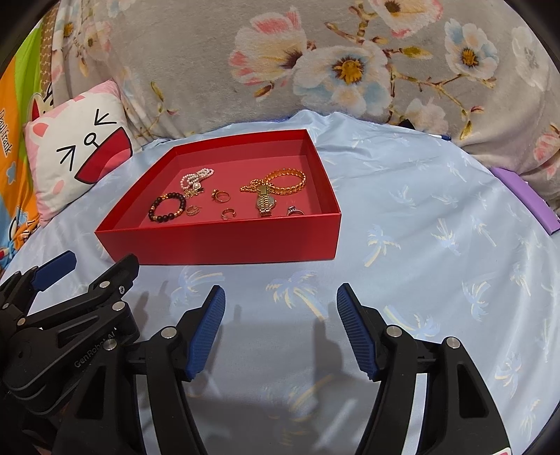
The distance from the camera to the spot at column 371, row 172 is 29.9 centimetres.
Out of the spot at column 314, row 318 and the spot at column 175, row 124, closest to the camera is the spot at column 314, row 318.
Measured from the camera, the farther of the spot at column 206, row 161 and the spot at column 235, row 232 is the spot at column 206, row 161.
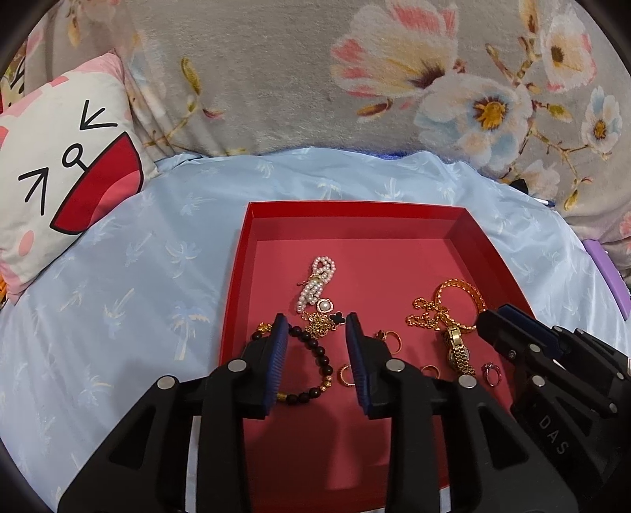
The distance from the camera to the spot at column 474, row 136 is 31.0 centimetres.
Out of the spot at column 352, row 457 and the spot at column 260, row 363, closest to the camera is the spot at column 260, row 363.
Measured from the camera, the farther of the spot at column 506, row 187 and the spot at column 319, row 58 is the spot at column 506, row 187.
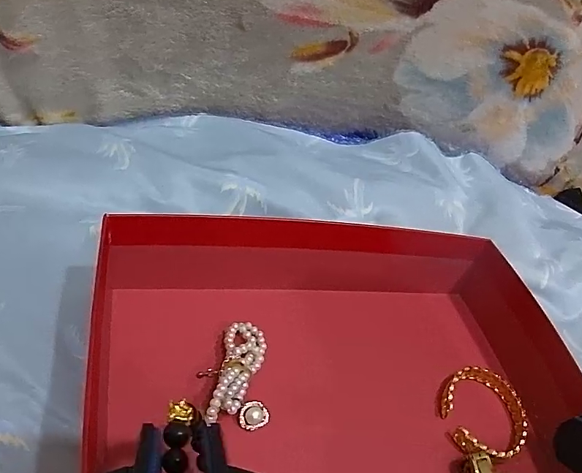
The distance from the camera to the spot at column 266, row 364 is 21.3 centimetres.
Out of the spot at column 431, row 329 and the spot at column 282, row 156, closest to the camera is the spot at column 431, row 329.
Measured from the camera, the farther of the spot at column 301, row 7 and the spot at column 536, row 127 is the spot at column 536, row 127.
